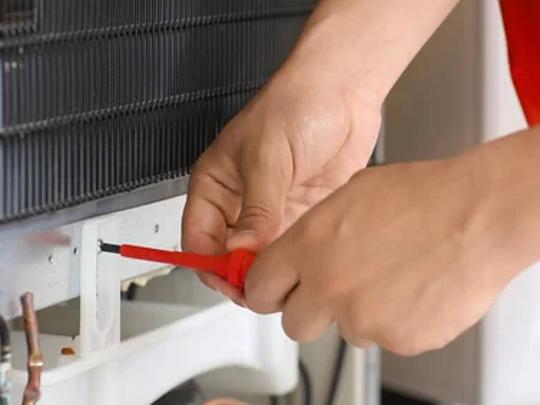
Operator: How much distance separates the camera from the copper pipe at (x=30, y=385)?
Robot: Maybe 113.3 cm.
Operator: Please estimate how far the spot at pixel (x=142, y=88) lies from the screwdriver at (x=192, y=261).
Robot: They're about 13.6 cm apart.
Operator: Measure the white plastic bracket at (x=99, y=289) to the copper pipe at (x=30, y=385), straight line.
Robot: Looks like 10.3 cm.
